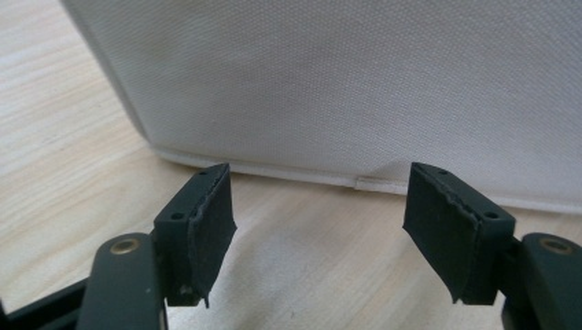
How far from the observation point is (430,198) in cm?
8.6

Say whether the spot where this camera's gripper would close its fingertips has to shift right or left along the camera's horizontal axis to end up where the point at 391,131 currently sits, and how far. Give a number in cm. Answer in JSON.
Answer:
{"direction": "right", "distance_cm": 2.8}

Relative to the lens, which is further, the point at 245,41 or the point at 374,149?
the point at 374,149

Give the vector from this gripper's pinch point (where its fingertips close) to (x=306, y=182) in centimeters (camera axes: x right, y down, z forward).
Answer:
(-0.2, 0.1, 3.7)

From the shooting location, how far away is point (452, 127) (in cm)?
10.8

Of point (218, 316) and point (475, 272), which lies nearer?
point (475, 272)

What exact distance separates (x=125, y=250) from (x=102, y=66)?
59 millimetres

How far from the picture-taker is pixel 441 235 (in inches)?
3.19

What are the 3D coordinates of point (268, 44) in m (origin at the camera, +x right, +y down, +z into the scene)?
(-0.006, -0.031, 0.076)

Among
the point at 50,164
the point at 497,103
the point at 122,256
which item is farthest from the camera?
the point at 50,164

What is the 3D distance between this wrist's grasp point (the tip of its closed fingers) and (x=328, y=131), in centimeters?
2.1

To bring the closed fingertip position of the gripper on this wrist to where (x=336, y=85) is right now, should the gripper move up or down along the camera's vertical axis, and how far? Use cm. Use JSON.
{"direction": "up", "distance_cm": 3.4}

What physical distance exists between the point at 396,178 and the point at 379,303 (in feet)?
0.174

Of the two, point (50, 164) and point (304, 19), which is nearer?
point (304, 19)

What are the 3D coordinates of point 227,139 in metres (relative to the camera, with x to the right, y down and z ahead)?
(-0.023, -0.009, 0.109)

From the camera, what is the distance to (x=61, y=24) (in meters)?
0.202

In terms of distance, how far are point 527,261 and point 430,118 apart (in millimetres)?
59

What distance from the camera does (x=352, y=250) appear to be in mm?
134

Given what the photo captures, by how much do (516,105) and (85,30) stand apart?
133 millimetres

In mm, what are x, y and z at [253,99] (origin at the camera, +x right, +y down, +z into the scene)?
(-12, -21, 95)

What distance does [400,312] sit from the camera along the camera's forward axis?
4.81 inches

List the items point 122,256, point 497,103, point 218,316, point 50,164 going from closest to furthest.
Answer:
point 122,256 < point 497,103 < point 218,316 < point 50,164

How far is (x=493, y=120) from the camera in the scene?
10.4 cm

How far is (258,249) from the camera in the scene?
13.3 cm

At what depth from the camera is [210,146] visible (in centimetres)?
11.5

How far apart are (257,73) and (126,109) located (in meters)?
0.047

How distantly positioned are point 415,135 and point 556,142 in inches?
1.67
